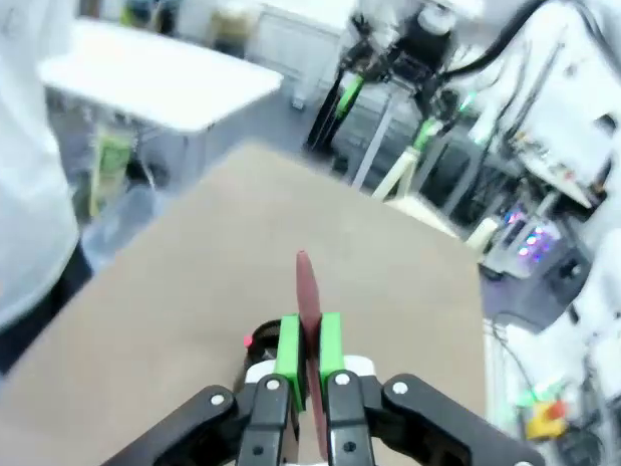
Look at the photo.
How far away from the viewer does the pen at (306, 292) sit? Depth: 0.5 ft.
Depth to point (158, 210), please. Its depth is about 5.8 ft.
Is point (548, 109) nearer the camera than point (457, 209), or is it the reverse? Point (548, 109) is the nearer one.
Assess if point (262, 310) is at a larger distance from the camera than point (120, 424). yes
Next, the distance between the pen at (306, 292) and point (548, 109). 8.9 ft or so.
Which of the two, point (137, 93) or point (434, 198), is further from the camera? It would be point (434, 198).
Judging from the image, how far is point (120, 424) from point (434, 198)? About 8.8 ft, straight-line.
